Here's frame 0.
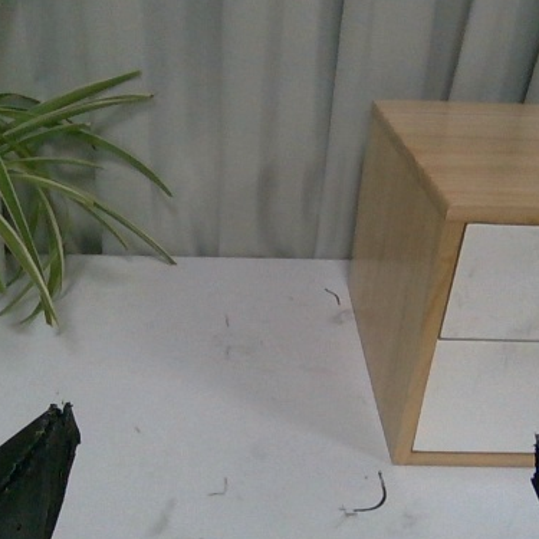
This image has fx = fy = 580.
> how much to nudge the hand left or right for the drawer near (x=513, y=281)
0.153m right
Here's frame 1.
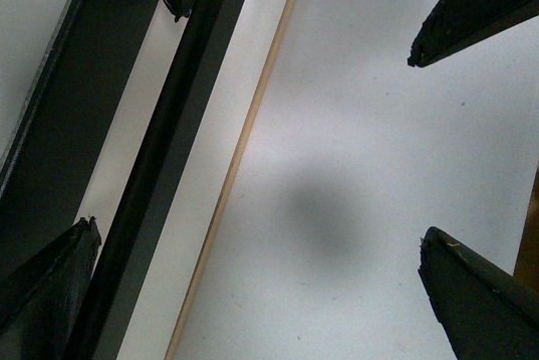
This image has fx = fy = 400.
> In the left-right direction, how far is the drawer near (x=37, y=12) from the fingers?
0.049m left
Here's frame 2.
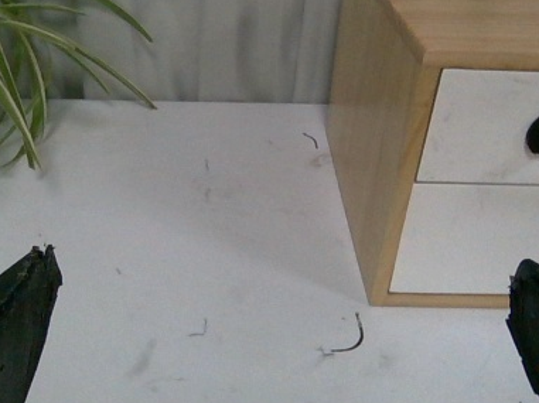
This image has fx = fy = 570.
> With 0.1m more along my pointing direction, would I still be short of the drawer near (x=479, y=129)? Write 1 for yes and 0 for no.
1
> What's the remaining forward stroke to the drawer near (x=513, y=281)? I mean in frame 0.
0.223m
